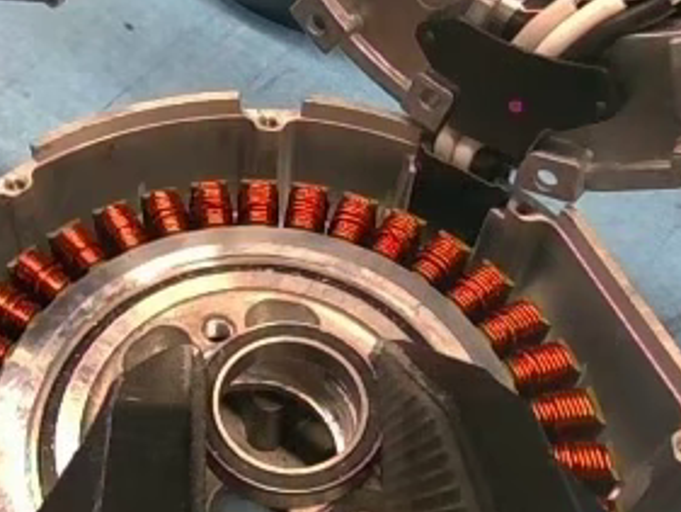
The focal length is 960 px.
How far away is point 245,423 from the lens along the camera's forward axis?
0.110 meters

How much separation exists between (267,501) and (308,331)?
0.067 feet

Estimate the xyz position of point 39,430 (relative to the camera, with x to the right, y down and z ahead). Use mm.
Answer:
(-33, 19, 100)

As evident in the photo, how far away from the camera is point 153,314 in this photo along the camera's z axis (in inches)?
4.37

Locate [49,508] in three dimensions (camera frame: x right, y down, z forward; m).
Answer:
(-0.022, 0.019, 0.069)

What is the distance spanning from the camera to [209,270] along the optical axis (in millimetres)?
117

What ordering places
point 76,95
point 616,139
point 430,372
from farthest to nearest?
point 76,95 → point 616,139 → point 430,372

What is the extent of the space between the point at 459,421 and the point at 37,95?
0.115 meters

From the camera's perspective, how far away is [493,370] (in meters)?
0.114

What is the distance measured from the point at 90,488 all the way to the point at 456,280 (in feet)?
0.212

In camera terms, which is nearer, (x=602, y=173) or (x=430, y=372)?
(x=430, y=372)

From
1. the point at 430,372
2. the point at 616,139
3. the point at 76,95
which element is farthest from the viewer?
the point at 76,95

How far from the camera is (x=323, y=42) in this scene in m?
0.125

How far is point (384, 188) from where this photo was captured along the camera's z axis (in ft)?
0.437

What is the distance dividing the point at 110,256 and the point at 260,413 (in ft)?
0.096

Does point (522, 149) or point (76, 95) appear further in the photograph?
point (76, 95)

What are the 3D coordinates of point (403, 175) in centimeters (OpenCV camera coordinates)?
(0.8, -1.1, 13.1)

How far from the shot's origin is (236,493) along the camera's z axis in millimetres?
101

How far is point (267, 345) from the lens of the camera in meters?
0.109

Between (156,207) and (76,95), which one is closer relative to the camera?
(156,207)

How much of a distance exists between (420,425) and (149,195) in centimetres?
5.4

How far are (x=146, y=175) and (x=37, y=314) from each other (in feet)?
0.082

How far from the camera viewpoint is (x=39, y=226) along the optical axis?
12.0 centimetres
